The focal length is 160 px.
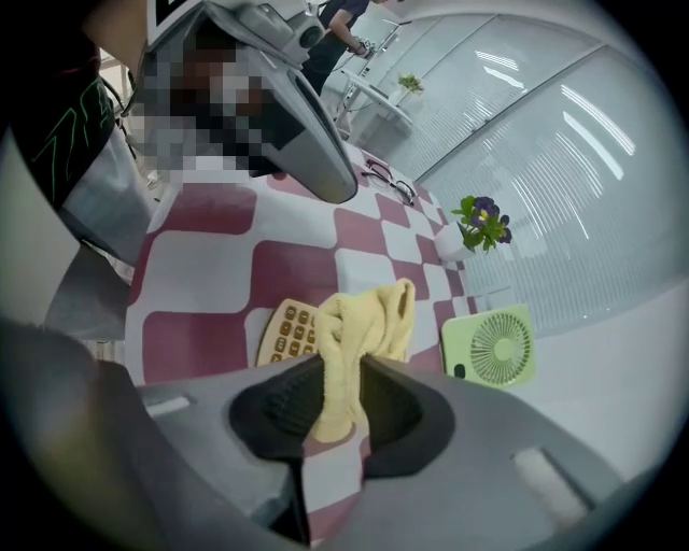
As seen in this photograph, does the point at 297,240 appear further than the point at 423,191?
No

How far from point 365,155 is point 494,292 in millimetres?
717

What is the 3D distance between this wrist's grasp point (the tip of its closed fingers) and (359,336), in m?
0.019

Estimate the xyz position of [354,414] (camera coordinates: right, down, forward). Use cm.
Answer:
(0.7, 10.3, 9.7)

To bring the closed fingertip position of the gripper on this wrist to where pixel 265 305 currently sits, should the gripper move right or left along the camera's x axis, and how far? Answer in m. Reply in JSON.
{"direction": "left", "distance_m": 0.060}

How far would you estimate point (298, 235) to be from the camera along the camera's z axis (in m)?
0.164

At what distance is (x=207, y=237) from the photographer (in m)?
0.115

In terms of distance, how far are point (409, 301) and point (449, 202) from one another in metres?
0.971

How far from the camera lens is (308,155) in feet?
0.238

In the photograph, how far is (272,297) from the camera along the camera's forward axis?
5.19 inches

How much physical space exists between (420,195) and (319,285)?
40.3cm

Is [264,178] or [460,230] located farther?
[460,230]

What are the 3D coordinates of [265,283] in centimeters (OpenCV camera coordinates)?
(-6.9, 0.8, 13.2)

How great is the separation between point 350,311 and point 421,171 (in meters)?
1.260

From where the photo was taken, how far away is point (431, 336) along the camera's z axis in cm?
22.4

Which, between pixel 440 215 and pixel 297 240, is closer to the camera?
pixel 297 240

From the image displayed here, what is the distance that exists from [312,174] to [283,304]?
0.303 ft

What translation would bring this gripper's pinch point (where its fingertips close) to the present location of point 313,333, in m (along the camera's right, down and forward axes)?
(-0.018, -0.006, 0.016)

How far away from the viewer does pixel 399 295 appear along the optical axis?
0.130m

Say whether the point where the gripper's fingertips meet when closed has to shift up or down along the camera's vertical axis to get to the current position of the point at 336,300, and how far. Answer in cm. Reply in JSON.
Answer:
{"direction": "up", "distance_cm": 3.4}

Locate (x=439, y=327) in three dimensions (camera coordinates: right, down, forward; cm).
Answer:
(15.8, 9.0, 24.2)

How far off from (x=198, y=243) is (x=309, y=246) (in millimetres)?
105

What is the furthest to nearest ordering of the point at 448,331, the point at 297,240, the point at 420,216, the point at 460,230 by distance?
1. the point at 420,216
2. the point at 460,230
3. the point at 448,331
4. the point at 297,240

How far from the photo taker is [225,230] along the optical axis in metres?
0.126

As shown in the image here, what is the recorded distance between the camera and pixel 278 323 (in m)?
0.112

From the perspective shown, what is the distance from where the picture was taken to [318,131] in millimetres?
65

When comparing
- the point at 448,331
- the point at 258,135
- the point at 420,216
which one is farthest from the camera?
the point at 420,216
